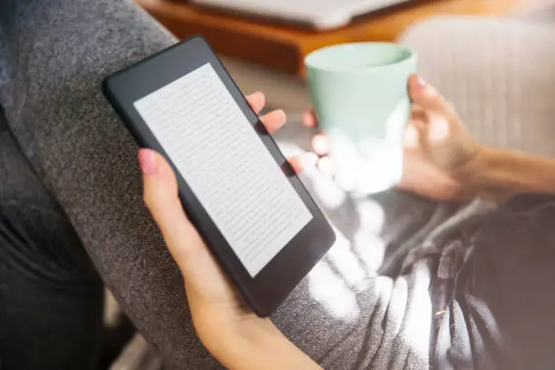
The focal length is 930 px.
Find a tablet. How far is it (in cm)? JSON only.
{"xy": [225, 170], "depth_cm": 55.6}
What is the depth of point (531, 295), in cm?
57.7
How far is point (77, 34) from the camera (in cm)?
60.3
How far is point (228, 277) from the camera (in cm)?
54.3
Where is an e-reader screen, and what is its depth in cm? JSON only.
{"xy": [226, 166], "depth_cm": 55.8}
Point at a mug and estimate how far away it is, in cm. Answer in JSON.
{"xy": [363, 110], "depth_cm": 62.0}
